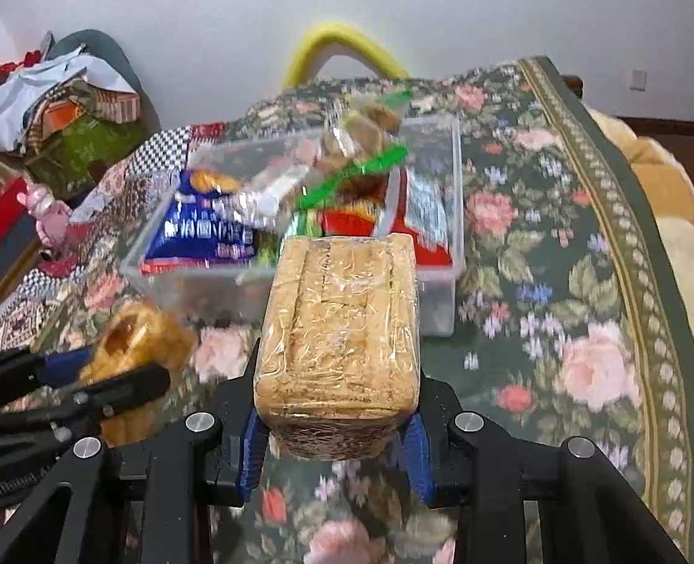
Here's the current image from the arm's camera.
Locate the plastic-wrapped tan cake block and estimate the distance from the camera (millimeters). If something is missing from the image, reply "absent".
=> (x=341, y=325), 94mm
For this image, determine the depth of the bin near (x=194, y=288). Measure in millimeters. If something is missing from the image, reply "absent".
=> 262
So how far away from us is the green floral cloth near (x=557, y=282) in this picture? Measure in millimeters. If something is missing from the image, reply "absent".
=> 237
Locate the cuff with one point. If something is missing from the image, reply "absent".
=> absent
